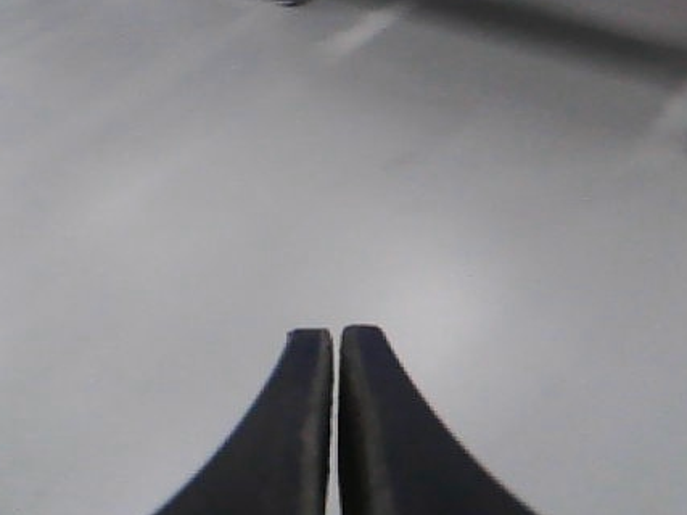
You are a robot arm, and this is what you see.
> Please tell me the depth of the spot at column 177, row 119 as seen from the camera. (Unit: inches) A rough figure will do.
The spot at column 177, row 119 sits about 79 in away.
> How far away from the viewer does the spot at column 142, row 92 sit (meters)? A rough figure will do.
I'd say 2.13 m.
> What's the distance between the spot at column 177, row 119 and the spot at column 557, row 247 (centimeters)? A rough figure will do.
Looks like 101 cm.
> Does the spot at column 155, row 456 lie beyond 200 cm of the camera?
nope
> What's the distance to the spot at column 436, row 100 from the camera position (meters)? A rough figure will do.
1.99 m or so.
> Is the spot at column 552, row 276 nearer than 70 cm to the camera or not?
nope
